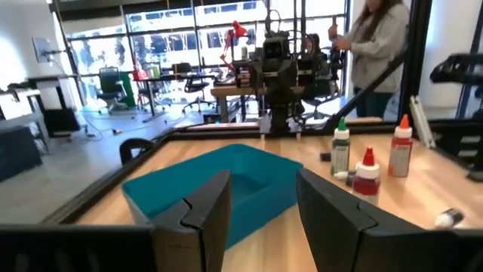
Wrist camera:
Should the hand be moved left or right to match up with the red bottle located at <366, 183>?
Right

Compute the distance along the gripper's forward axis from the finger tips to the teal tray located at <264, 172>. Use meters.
~0.32 meters

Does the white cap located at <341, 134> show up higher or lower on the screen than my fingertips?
Higher

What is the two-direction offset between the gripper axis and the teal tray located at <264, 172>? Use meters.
Right by 0.03 meters, down by 0.17 meters

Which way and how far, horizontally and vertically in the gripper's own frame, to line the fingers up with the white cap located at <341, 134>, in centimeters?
Right by 17 centimeters, down by 10 centimeters

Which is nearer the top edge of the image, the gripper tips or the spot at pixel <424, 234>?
The gripper tips

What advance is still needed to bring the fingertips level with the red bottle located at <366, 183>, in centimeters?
~19 centimeters

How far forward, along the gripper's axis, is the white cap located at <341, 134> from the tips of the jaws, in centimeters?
~34 centimeters

